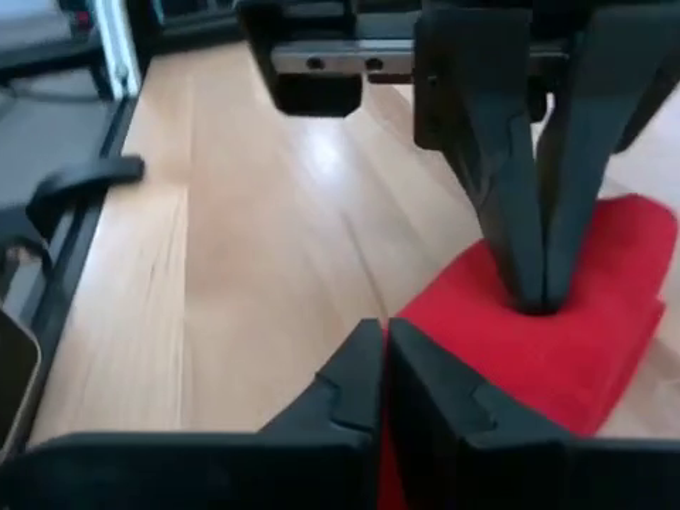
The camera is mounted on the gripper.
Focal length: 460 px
Point x=418, y=401 sits 3.0 in from the camera.
Point x=54, y=223 lies at a distance from point x=316, y=240 of about 5.7 in.
Point x=316, y=240 lies at roughly 7.8 in from the camera.
